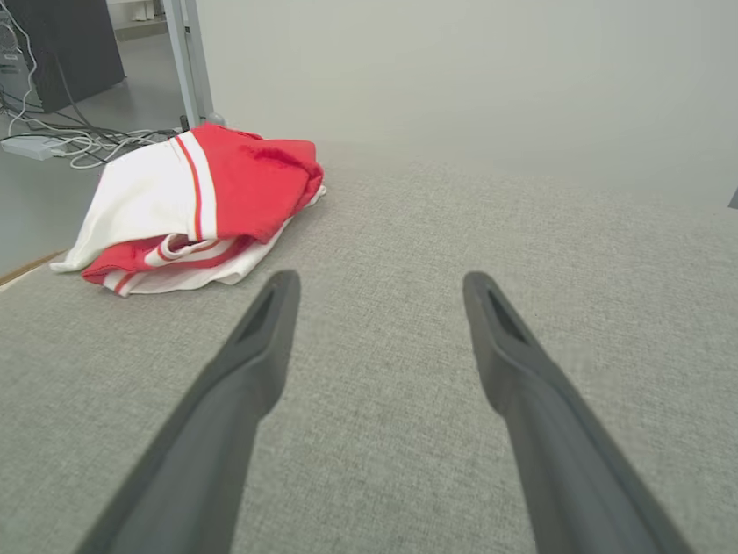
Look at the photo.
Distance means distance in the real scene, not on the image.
Input: Straight-line distance, point (405, 63) to point (686, 137)?
Output: 44.3 centimeters
Input: Compare point (96, 366) with point (254, 68): which one is closer to the camera?
Output: point (96, 366)
Input: If I drew a straight line from point (35, 110) to point (254, 68), how long would it be?
Output: 129.5 centimeters
Input: Checking: how far is point (413, 132) from my camera right now?
Output: 75.2 centimeters
Input: hey which is further back, point (405, 63) or point (581, 255)
Output: point (405, 63)
